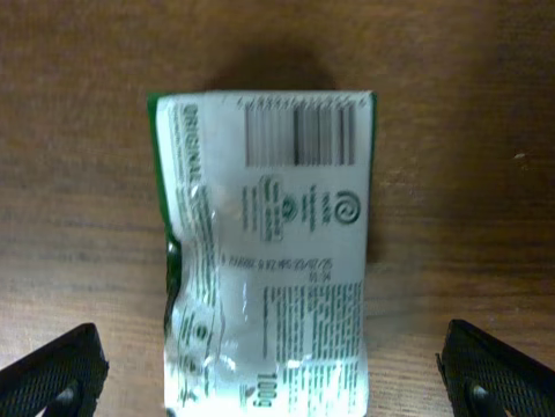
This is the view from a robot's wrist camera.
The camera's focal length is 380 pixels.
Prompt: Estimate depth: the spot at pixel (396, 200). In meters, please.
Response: 0.118 meters

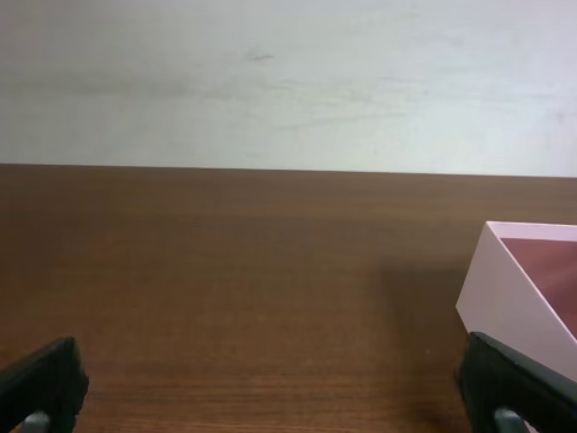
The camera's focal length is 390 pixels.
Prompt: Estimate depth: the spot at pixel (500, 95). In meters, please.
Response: 0.570 meters

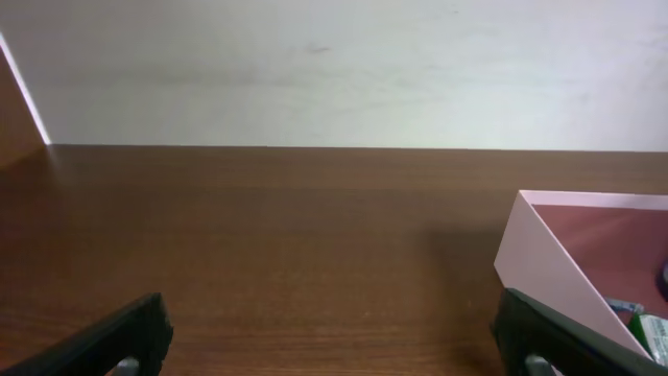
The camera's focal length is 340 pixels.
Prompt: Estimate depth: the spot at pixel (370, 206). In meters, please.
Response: 0.456 meters

